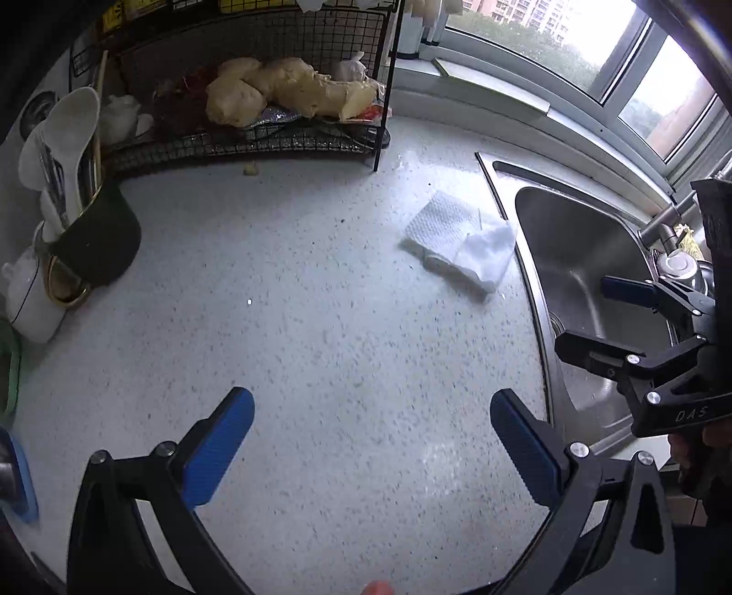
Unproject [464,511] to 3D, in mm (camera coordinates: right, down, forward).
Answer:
(69, 149, 158)

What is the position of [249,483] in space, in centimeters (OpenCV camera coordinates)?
(-8.0, 11.5, 14.6)

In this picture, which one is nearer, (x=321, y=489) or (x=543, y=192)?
(x=321, y=489)

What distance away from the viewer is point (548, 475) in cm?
5.9

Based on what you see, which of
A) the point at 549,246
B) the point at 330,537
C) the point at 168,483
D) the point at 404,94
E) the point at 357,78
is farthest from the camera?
the point at 549,246

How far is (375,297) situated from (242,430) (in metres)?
0.145

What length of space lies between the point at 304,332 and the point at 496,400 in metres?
0.138

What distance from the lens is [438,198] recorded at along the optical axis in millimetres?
246

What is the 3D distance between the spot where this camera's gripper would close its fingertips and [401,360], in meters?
0.072

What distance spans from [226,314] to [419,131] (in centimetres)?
33.8

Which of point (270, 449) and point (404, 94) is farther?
point (404, 94)

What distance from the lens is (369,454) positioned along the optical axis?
0.552 ft

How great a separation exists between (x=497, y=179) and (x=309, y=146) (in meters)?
0.233

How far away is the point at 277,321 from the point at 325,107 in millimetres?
191

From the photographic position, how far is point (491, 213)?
0.282m

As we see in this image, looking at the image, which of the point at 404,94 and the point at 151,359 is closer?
the point at 151,359

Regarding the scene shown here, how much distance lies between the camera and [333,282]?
215 millimetres

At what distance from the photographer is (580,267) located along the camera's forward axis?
511 millimetres

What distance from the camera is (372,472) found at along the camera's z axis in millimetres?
163

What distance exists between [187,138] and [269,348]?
230 mm

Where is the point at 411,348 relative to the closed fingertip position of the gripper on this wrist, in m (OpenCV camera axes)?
(0.031, -0.005, 0.073)

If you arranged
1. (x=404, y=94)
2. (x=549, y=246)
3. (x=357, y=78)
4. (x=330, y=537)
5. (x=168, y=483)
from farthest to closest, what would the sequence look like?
(x=549, y=246)
(x=404, y=94)
(x=357, y=78)
(x=330, y=537)
(x=168, y=483)

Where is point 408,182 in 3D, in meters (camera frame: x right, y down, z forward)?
(0.041, -0.136, 0.278)

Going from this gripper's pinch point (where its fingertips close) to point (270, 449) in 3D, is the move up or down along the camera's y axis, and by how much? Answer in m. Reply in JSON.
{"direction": "down", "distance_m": 0.057}

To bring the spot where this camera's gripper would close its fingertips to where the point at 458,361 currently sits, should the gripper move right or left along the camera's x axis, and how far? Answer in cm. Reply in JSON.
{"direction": "right", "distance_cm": 6.7}

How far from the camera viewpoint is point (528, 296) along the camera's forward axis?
0.801ft

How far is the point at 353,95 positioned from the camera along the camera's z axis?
201 mm
